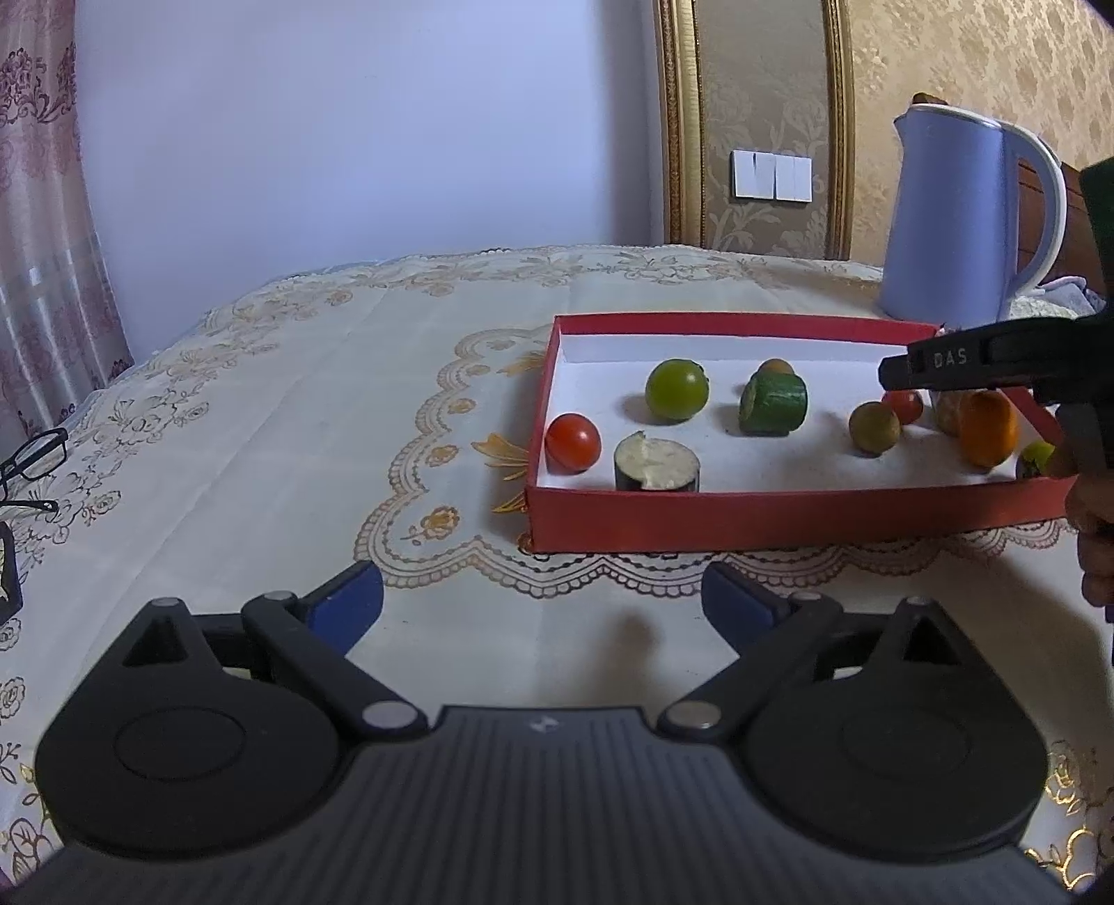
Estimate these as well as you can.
Operator: What's nearer the camera in this picture, the red tray or the red tomato at pixel (574, 444)? Answer in a sentence.
Robot: The red tomato is closer to the camera.
Operator: Does the red tomato at pixel (574, 444) fit in 7 cm of space side to side? (Y/N)
Robot: Y
Operator: Planning a pinch grasp on the green tomato at pixel (679, 381): how wide is it? Tell me briefly.
Robot: The green tomato at pixel (679, 381): about 3.5 cm.
